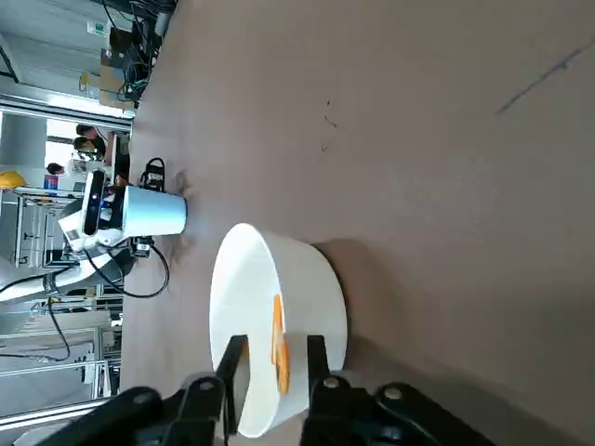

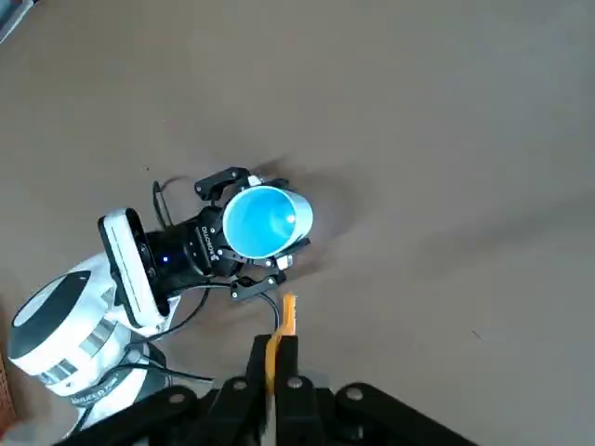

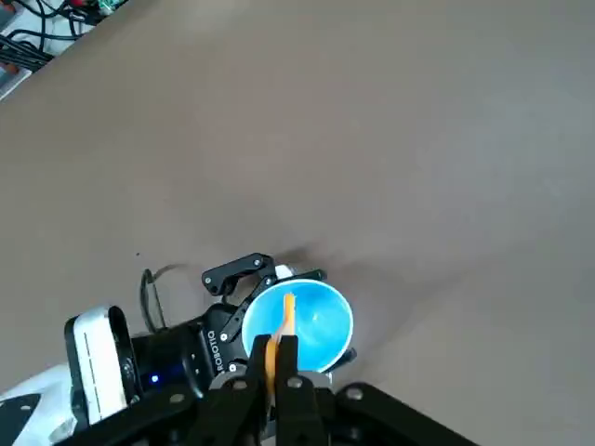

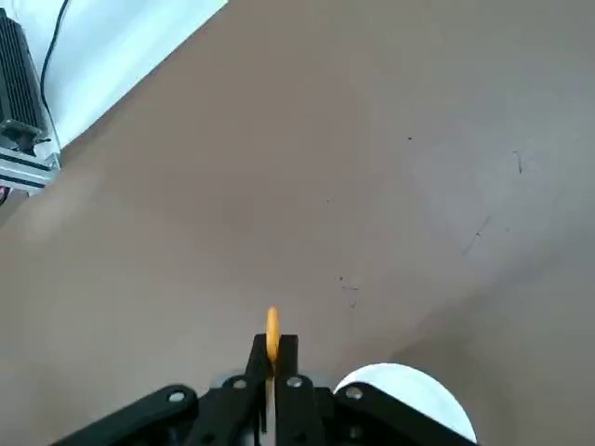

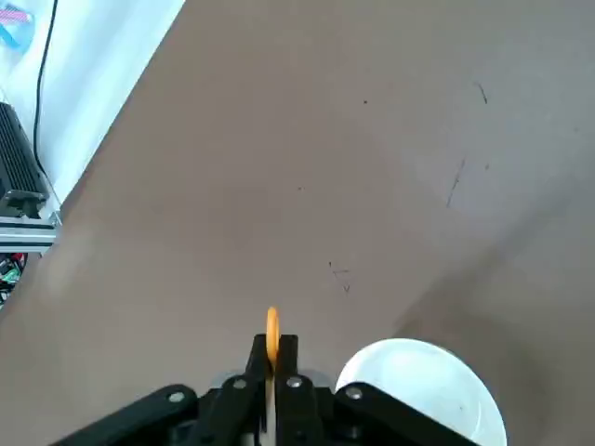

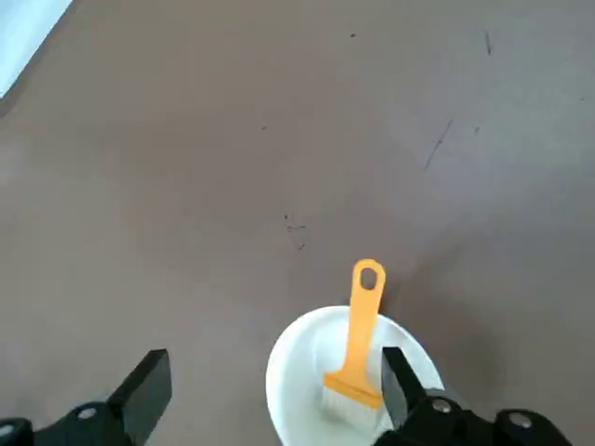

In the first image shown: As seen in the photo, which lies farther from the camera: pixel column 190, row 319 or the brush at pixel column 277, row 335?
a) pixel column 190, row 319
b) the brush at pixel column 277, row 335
a
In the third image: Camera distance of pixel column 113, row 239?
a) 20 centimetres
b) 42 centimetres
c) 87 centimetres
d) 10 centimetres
b
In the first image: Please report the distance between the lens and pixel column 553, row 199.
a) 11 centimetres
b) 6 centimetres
a
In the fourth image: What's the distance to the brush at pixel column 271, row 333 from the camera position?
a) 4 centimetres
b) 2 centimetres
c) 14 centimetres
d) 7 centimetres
c
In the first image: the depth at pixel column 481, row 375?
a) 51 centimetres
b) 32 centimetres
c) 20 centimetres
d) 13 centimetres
d
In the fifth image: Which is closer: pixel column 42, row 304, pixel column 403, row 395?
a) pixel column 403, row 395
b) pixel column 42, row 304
a
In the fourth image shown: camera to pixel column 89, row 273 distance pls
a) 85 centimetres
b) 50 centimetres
b
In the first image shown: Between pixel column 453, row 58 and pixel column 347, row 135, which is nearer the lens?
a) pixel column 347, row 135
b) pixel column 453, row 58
b
